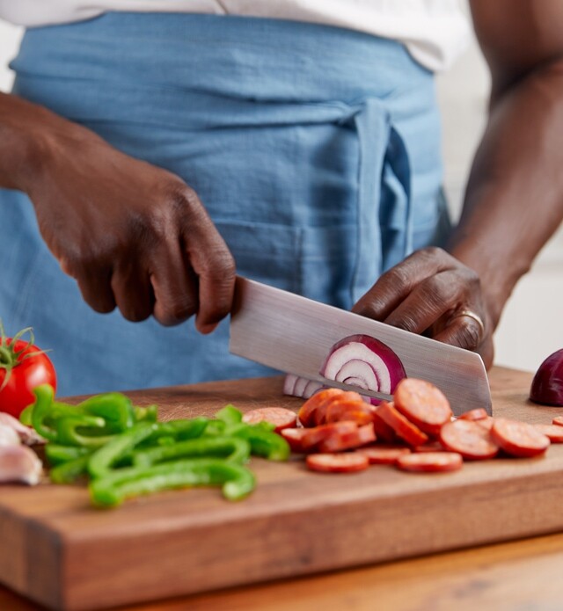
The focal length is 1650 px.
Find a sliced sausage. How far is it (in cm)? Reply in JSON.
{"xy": [430, 461], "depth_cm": 91.3}
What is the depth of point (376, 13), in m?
1.239
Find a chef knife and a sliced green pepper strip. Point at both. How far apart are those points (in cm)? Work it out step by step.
Chef knife: at (325, 325), depth ~ 111.4 cm
Sliced green pepper strip: at (171, 479), depth ~ 88.4 cm
Offset in the image plane ~ 11.9 cm
Depth offset = 111.4 - 88.4 = 23.0 cm
Distance = sqrt(offset in the image plane**2 + depth offset**2) = sqrt(11.9**2 + 23.0**2) = 25.9 cm
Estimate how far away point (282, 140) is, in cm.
121.8
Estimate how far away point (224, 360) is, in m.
1.230
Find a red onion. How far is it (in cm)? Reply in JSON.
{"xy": [364, 365], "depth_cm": 109.9}
